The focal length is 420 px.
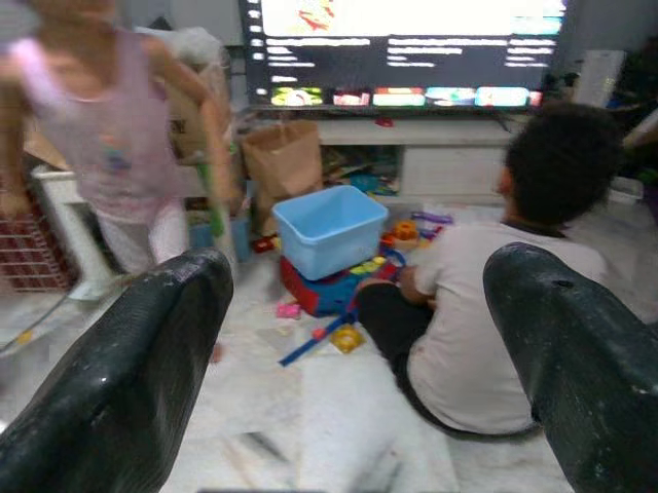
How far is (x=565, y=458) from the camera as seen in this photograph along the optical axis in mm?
75

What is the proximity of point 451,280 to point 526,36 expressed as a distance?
3.929 ft

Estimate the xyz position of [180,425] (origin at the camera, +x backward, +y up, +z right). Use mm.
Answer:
(-78, -34, -28)

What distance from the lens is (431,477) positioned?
842 millimetres

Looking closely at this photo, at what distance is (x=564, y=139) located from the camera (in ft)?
2.06

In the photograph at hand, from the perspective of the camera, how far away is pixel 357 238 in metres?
1.24

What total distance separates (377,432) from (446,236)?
458mm

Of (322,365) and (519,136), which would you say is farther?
(322,365)

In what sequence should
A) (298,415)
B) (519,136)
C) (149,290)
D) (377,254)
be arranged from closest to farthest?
1. (149,290)
2. (519,136)
3. (298,415)
4. (377,254)

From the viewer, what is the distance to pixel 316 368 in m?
1.05

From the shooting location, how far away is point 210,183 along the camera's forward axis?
110.3cm

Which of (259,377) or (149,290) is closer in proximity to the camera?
(149,290)

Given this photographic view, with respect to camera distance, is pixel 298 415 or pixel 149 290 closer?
pixel 149 290

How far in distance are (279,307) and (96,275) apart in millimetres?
579

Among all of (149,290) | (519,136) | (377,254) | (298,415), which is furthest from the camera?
(377,254)

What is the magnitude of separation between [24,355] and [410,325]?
99.5cm

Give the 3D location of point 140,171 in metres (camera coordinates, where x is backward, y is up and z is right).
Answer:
(-0.945, 0.169, -0.433)

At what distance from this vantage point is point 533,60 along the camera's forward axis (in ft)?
5.04

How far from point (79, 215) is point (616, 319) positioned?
4.476 feet

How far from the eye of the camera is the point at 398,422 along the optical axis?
932 millimetres

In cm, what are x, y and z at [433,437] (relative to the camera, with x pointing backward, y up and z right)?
(-90.4, -41.7, 22.2)

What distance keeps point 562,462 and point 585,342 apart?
0.092ft

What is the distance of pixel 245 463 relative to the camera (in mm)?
865
